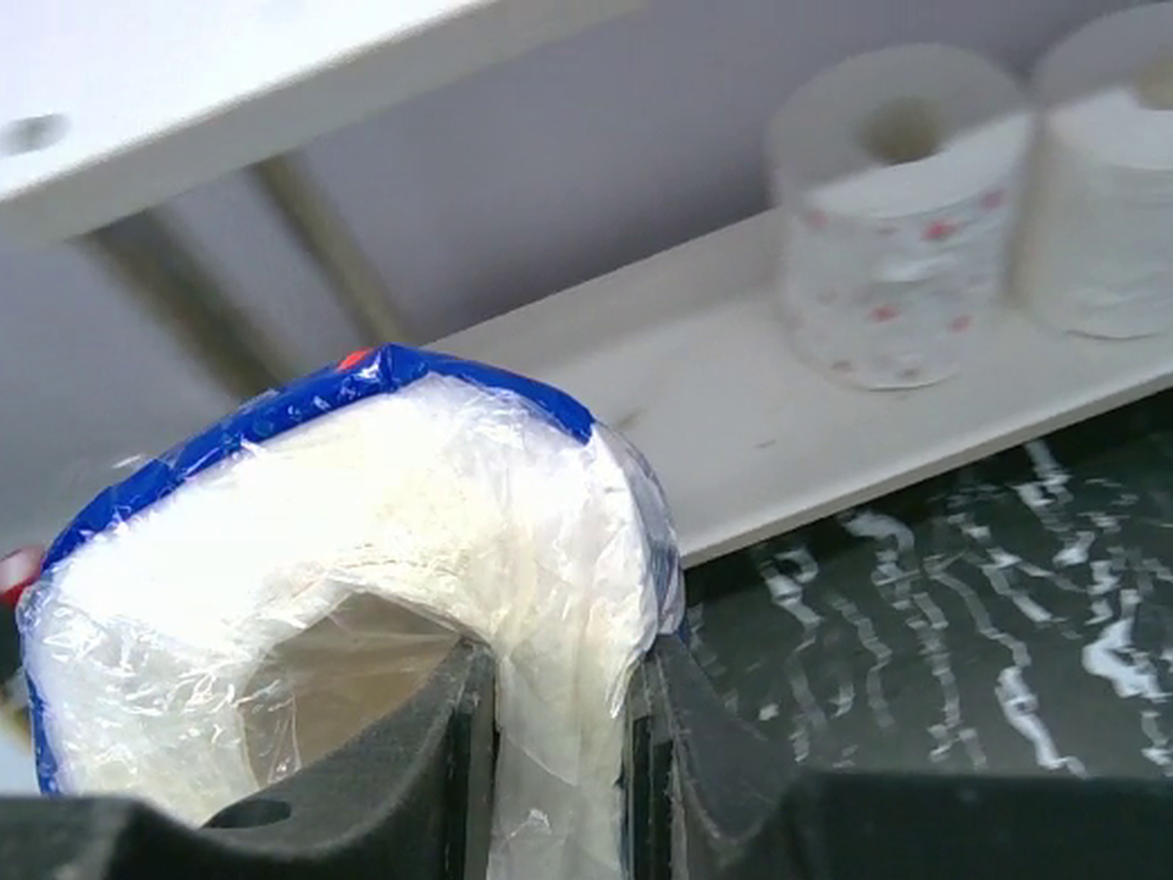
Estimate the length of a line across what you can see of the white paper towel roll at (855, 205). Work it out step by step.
Real size ≈ 10.3 cm
Edges: (774, 190), (1006, 235)
Size in pixels = √((1006 − 774)² + (235 − 190)²) = 236 px
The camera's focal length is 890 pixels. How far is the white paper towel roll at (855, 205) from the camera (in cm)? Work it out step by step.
Depth = focal length × real size ÷ size in pixels = 890 × 10.3 ÷ 236 = 38.8 cm
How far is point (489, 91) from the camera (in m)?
0.460
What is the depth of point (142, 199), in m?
0.218
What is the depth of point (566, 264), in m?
0.559
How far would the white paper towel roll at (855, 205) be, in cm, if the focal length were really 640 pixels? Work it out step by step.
Depth = focal length × real size ÷ size in pixels = 640 × 10.3 ÷ 236 = 27.9 cm
